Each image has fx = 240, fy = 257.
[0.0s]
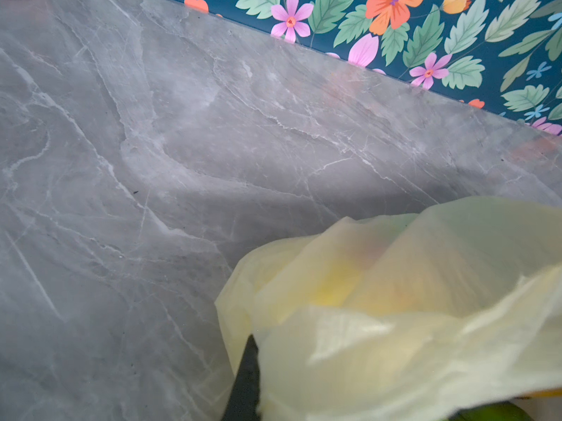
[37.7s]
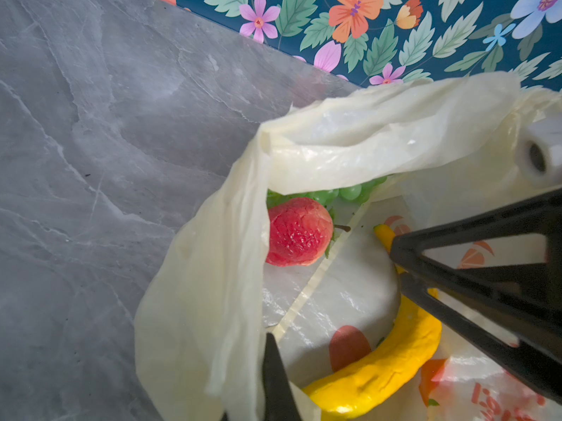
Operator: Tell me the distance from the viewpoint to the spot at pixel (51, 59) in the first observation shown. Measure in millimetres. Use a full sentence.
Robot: The camera's distance to the spot at pixel (51, 59) in the first observation shown comes out to 197 mm.
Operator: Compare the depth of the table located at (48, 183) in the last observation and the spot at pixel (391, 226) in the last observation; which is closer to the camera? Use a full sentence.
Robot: Between the spot at pixel (391, 226) in the last observation and the table located at (48, 183) in the last observation, the nearer to the camera turns out to be the table located at (48, 183) in the last observation.
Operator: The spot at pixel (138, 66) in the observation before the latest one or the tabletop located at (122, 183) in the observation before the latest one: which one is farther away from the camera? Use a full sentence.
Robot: Comparing the spot at pixel (138, 66) in the observation before the latest one with the tabletop located at (122, 183) in the observation before the latest one, the object at greater depth is the spot at pixel (138, 66) in the observation before the latest one.
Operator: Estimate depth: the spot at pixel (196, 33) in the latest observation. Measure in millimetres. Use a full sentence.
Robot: The spot at pixel (196, 33) in the latest observation appears at a camera distance of 291 mm.
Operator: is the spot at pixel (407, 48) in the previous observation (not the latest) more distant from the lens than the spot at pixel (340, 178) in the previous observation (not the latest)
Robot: yes
